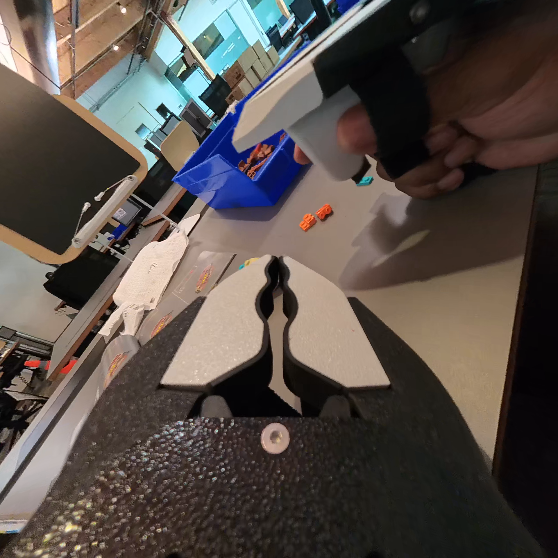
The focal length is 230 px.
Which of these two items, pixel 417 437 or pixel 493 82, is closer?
pixel 417 437

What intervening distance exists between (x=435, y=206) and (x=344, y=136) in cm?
10.5

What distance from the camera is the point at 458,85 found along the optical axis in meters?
0.099

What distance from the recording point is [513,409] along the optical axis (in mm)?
97

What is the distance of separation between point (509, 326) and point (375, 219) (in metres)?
0.121

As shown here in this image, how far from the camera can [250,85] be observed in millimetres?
2401

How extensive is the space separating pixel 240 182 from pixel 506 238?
0.289 metres

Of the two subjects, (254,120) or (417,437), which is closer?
(417,437)

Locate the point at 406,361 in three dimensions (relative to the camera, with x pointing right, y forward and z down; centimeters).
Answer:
(3.8, 6.9, 2.5)

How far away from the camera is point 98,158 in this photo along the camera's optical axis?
0.550 meters

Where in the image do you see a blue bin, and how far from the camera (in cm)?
(229, 181), 34.0 cm

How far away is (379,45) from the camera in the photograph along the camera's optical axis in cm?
8.6

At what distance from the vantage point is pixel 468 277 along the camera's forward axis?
0.132 metres

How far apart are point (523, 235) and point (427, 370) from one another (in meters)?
0.117

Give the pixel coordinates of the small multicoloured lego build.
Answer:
(248, 263)

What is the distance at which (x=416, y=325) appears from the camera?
13.5cm

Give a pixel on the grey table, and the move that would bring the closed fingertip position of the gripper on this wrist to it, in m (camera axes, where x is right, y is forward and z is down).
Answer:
(423, 317), offset (0.084, -0.007, 0.033)

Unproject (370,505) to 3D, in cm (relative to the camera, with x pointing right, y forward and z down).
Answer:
(1.6, 4.0, 3.9)

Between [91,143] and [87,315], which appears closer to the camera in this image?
[91,143]

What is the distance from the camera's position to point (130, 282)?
0.521 metres
